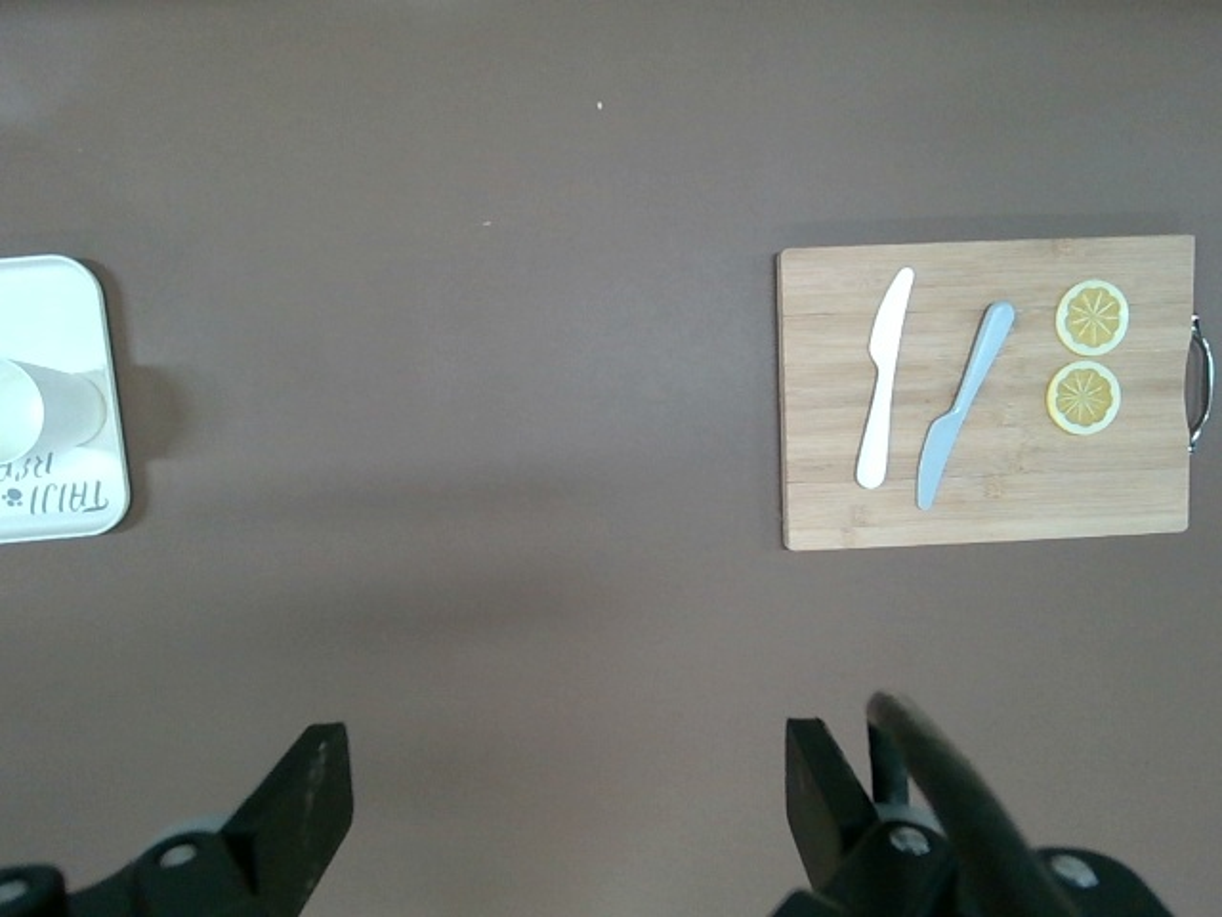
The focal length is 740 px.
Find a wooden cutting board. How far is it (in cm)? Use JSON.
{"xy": [1020, 482], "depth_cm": 59.1}
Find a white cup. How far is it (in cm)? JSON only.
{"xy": [52, 411], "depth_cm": 52.0}
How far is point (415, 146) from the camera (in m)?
0.575
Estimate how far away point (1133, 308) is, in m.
0.582
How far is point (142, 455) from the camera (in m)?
0.589
